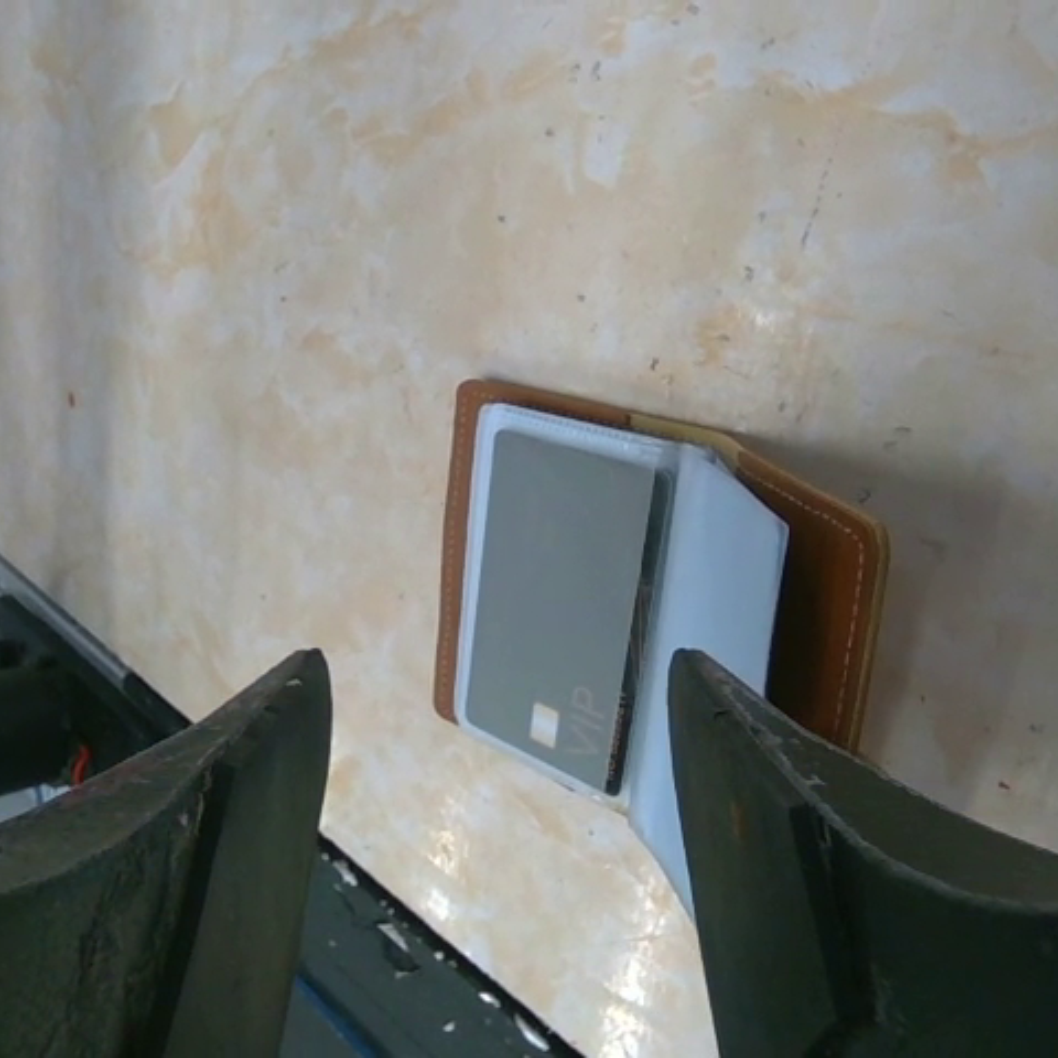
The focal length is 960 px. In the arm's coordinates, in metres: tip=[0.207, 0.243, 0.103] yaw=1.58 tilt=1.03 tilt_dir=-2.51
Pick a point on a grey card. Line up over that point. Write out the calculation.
Grey card: pixel (574, 501)
Where the gripper would land: (717, 615)
Offset right in the image ≈ -0.052 m
Offset up in the image ≈ 0.019 m
Image right, in the arm's axes = (cos(yaw), sin(yaw)) = (cos(1.58), sin(1.58)) = (-0.009, 1.000)
Image up, in the arm's axes = (-sin(yaw), cos(yaw)) = (-1.000, -0.009)
Move = offset right × image right + offset up × image up = -0.052 × (-0.009, 1.000) + 0.019 × (-1.000, -0.009) = (-0.019, -0.052) m
Goal = tip + move = (0.207, 0.243) + (-0.019, -0.052) = (0.188, 0.191) m
Length of the move = √((-0.019)² + (-0.052)²) = 0.055 m
Lined up before moving (within 0.02 m)? 0.055 ≥ 0.02, so no
